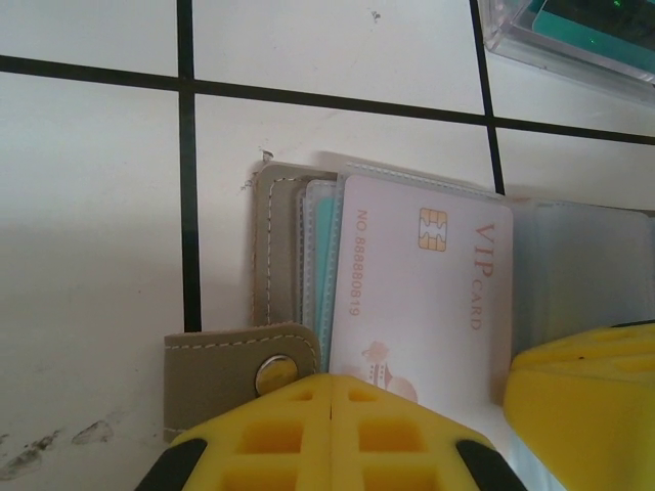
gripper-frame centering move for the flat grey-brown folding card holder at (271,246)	Left by 1.5 centimetres; up by 2.7 centimetres.
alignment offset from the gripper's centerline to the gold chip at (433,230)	Right by 2.7 centimetres; up by 2.8 centimetres.
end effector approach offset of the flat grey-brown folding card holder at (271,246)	2.4 centimetres.
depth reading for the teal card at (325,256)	10.1 centimetres.
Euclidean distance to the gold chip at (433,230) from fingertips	5.0 centimetres.
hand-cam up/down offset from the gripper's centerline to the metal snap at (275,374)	Up by 1.1 centimetres.
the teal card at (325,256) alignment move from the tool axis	Left by 0.1 centimetres; up by 2.5 centimetres.
